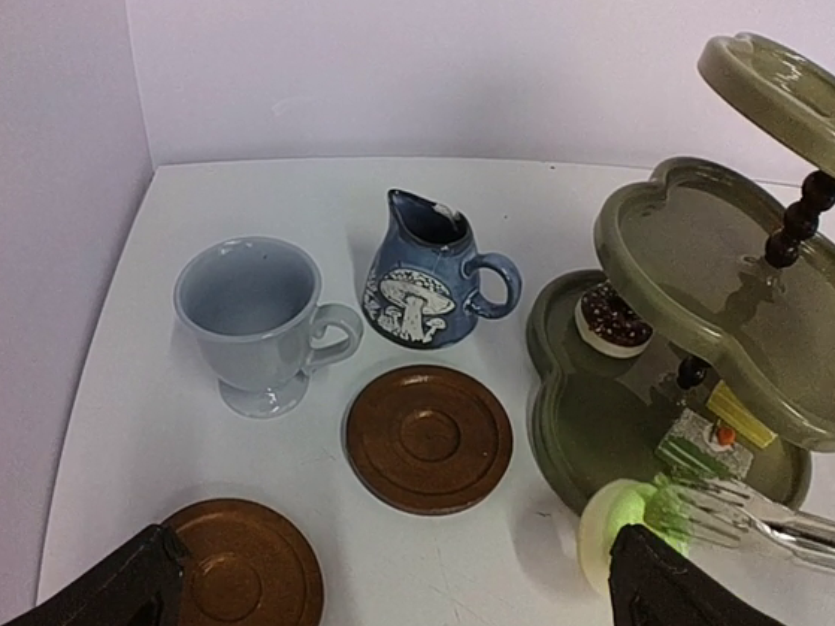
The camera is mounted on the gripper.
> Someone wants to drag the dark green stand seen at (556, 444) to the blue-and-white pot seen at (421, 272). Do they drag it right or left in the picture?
Left
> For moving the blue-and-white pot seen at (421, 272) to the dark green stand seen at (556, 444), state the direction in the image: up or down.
Down
